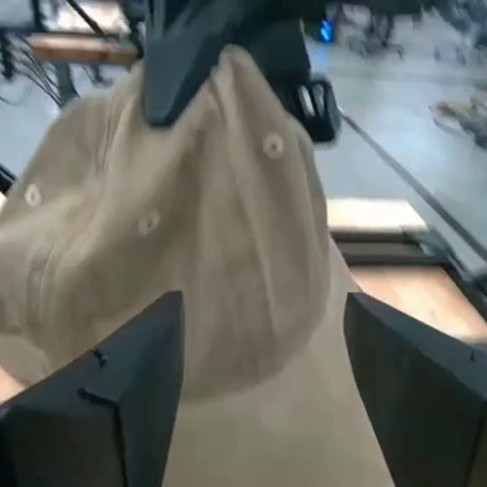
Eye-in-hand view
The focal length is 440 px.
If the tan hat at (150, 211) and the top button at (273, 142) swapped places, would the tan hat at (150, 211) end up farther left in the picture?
no
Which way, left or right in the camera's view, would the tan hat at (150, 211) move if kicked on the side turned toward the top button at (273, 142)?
left
